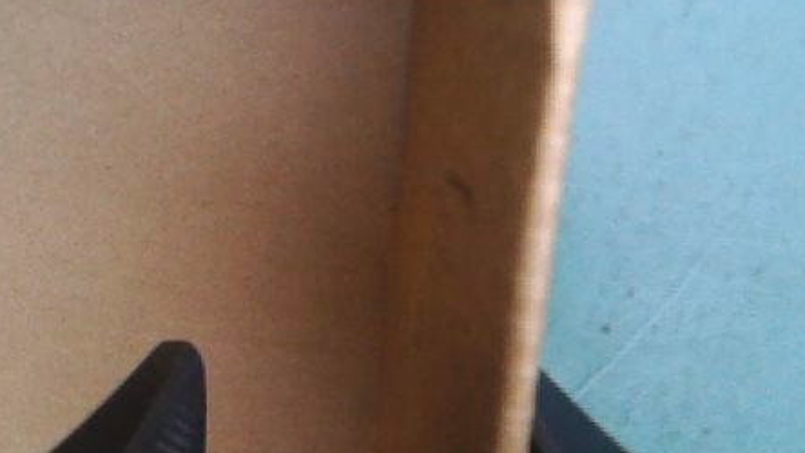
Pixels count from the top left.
delta to the box at (138, 82) (gripper frame): 4.1 centimetres left; 2.5 centimetres up; 7.8 centimetres forward.
